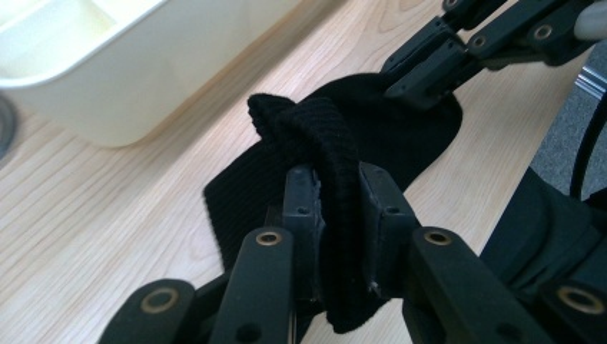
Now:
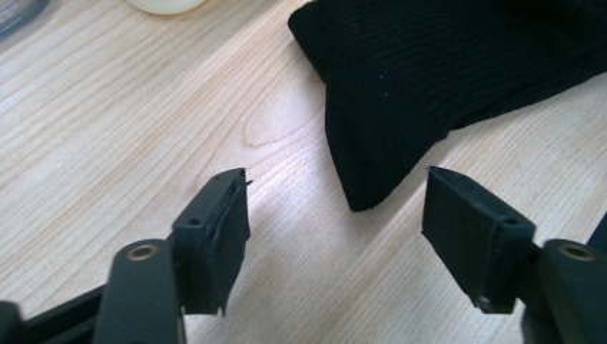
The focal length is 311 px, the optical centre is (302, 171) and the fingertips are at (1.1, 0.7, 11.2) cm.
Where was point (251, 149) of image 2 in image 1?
[197, 261]
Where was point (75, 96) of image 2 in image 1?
[45, 226]
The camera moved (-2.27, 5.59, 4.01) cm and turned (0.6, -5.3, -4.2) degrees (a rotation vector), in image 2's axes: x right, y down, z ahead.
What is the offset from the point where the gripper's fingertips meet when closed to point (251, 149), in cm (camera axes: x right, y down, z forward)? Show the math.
In image 1: (197, 261)
Lens distortion: small
Without the rotation = (197, 261) rotated by (-0.6, 5.3, 4.2) degrees = (222, 255)
Parallax in y = 255 − 149 = 106 px
Pixels from centre = 255 − 171 = 84 px
Depth = (focal length × move down − pixels from centre × move ahead) / parallax = (311 × 5.59 − 84 × 4.01) / 106 = (1738.49 − 336.84) / 106 = 1401.65 / 106 = 13.2 cm
Right of the camera = (x − centre x) × depth / focal length = (251 − 302) × 13.2 / 311 = -2.2 cm
Down from the camera = (y − centre y) × depth / focal length = (149 − 171) × 13.2 / 311 = -0.9 cm
From the fingertips = (right, down, depth) − fingertips = (-2.2, -0.9, 13.2) − (1.1, 0.7, 11.2) = (-3.3, -1.6, 2.0) cm
Between the fingers? no
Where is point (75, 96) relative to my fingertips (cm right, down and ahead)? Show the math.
In image 1: (45, 226)
Lens distortion: small
Without the rotation = (45, 226) rotated by (-0.6, 5.3, 4.2) degrees = (87, 209)
Parallax in y = 209 − 96 = 113 px
Pixels from centre = 209 − 171 = 38 px
Depth = (focal length × move down − pixels from centre × move ahead) / parallax = (311 × 5.59 − 38 × 4.01) / 113 = (1738.49 − 152.38) / 113 = 1586.11 / 113 = 14.0 cm
Right of the camera = (x − centre x) × depth / focal length = (75 − 302) × 14.0 / 311 = -10.2 cm
Down from the camera = (y − centre y) × depth / focal length = (96 − 171) × 14.0 / 311 = -3.4 cm
From the fingertips = (right, down, depth) − fingertips = (-10.2, -3.4, 14.0) − (1.1, 0.7, 11.2) = (-11.3, -4.1, 2.8) cm
Between the fingers? no
